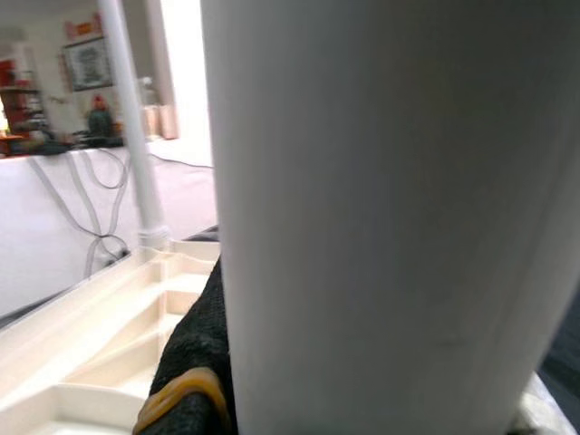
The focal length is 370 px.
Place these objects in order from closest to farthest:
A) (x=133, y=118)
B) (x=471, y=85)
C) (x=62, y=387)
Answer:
(x=471, y=85), (x=62, y=387), (x=133, y=118)

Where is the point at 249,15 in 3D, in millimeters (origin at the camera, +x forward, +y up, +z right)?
(48, 26, -5)

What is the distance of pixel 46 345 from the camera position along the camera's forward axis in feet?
1.295

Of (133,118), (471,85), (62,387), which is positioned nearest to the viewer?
(471,85)

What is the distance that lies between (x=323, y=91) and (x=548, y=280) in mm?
43

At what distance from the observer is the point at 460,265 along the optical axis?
0.051 m

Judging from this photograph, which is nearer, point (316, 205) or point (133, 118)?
point (316, 205)

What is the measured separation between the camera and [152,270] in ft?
1.817

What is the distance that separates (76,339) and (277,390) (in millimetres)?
430

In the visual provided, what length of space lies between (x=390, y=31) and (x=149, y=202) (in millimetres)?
605

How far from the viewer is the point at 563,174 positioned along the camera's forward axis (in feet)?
0.160

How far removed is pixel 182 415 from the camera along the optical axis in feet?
0.200

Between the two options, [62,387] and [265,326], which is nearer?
[265,326]

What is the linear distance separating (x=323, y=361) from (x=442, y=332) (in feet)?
0.062

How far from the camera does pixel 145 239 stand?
1.991ft

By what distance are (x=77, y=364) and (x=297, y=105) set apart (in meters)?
0.417

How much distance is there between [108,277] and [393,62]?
563mm

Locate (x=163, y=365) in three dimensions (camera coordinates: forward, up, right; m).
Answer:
(0.068, -0.029, -0.024)

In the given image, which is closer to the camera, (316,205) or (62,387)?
(316,205)

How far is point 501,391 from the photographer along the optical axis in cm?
6.1

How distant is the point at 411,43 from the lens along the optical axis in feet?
0.150

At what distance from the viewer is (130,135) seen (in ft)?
1.858

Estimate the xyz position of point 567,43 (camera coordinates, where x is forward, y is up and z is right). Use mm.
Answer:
(44, 20, 34)
